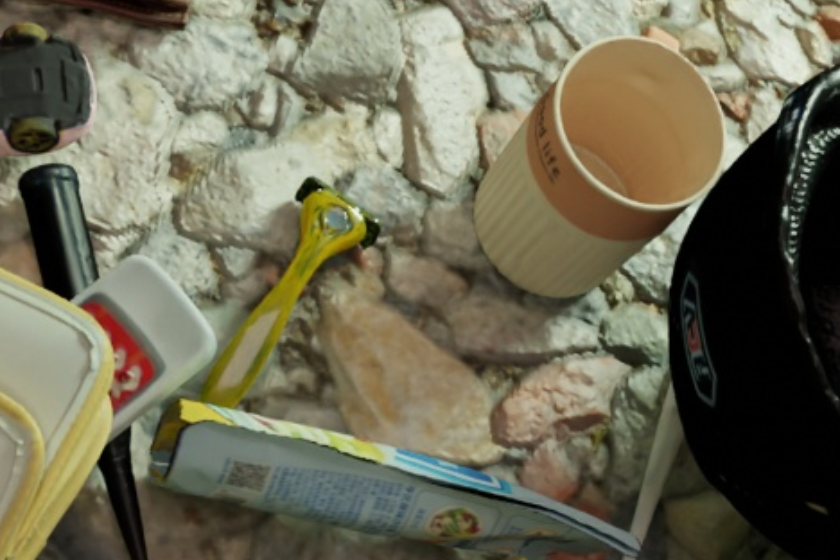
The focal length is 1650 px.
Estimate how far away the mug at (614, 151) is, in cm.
75.9
